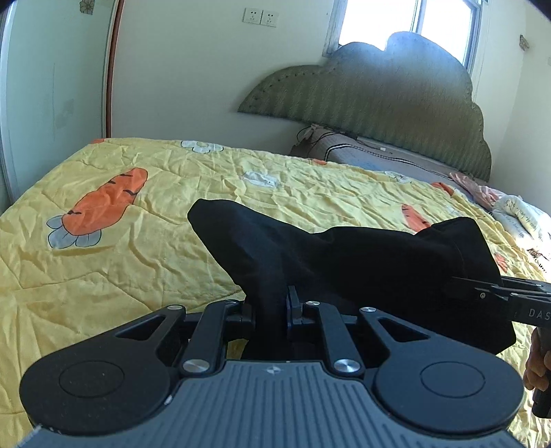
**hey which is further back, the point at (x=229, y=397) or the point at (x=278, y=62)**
the point at (x=278, y=62)

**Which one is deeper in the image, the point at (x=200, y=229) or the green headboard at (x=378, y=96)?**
the green headboard at (x=378, y=96)

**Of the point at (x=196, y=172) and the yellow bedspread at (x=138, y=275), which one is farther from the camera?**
the point at (x=196, y=172)

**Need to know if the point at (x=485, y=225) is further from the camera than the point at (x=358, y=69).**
no

